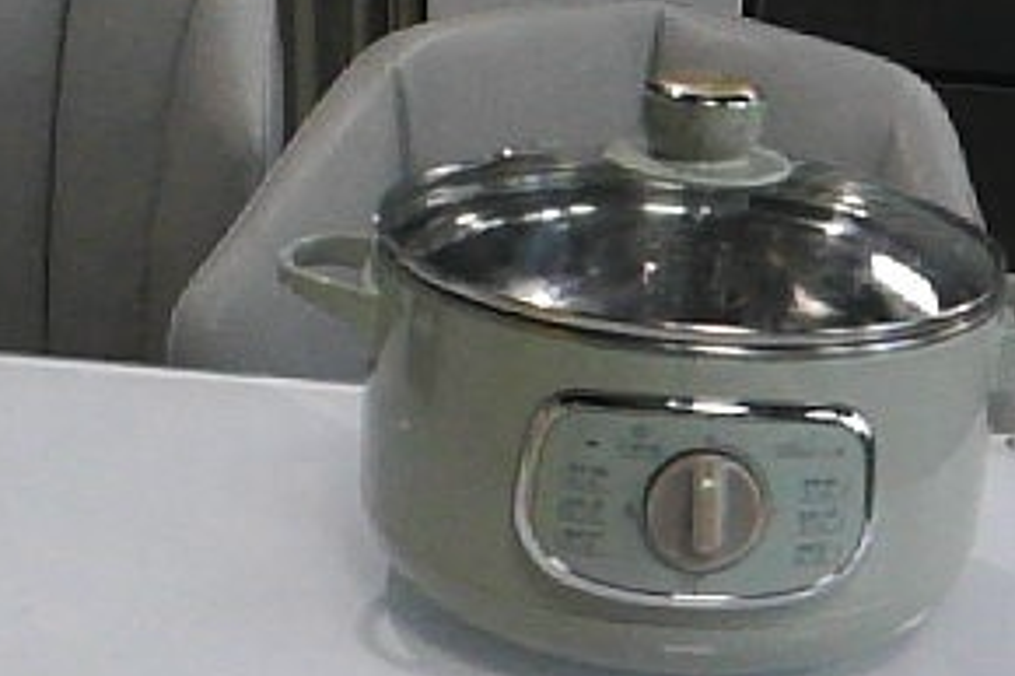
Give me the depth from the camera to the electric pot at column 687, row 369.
55.9cm

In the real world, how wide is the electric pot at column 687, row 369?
25.2cm

